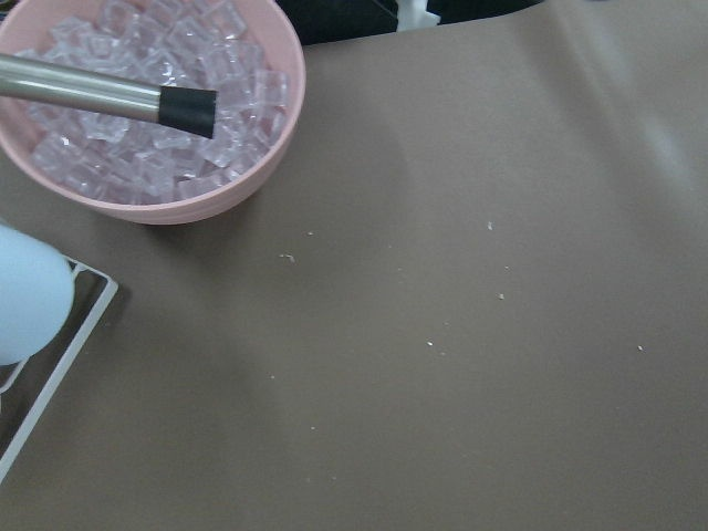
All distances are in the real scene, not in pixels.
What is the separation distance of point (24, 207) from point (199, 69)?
17.1 cm

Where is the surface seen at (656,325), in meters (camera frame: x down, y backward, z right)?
(0.045, -0.407, 0.239)

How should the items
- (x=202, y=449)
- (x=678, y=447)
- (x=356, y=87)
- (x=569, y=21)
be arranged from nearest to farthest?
(x=202, y=449)
(x=678, y=447)
(x=356, y=87)
(x=569, y=21)

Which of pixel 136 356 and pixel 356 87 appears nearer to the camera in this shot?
pixel 136 356

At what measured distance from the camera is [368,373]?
0.375 metres

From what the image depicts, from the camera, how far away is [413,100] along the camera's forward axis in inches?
17.83

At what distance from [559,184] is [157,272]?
33.5 cm

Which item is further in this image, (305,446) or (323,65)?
(323,65)

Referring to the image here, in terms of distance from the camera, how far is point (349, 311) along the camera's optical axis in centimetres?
38.9

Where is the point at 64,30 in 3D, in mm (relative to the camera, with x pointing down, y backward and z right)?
(-165, -355, -201)

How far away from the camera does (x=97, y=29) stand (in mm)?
367

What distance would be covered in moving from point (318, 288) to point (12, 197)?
0.244m

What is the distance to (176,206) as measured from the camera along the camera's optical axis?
0.986 feet

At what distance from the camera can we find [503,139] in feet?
1.471

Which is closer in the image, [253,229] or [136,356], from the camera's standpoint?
[136,356]

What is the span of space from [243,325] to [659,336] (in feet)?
1.060

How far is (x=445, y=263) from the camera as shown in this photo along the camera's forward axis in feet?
1.336

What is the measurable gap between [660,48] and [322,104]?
1.110ft

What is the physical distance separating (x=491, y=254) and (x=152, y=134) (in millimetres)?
270

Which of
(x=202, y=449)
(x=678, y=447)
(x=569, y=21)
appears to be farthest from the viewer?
(x=569, y=21)

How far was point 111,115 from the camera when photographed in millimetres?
356

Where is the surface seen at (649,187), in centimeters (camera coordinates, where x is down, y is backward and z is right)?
(-7.0, -44.7, 25.7)

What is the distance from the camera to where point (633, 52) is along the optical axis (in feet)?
1.617
